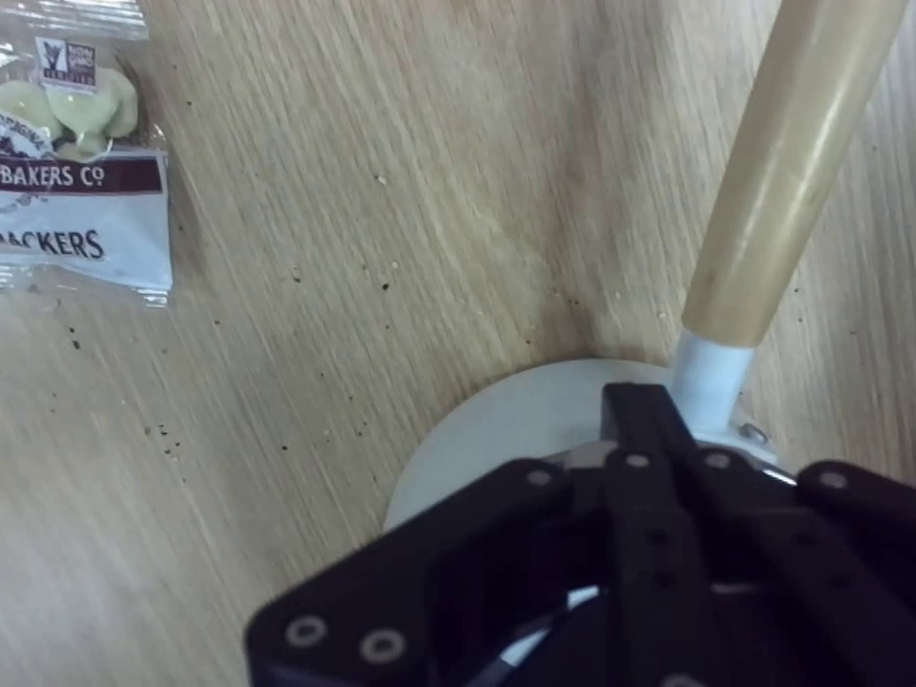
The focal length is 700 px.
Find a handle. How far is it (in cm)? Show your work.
Position in the image: (809, 117)
Opposite edges: (735, 141), (832, 179)
Apparent size = √((832 - 735)² + (179 - 141)²) = 104 px
Real size ≈ 2.1 cm
Distance = focal length · real size / apparent size = 700 · 2.1 / 104 = 14.1 cm
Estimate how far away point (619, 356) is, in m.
0.261
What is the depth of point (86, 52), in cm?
21.7
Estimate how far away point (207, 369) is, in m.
0.260
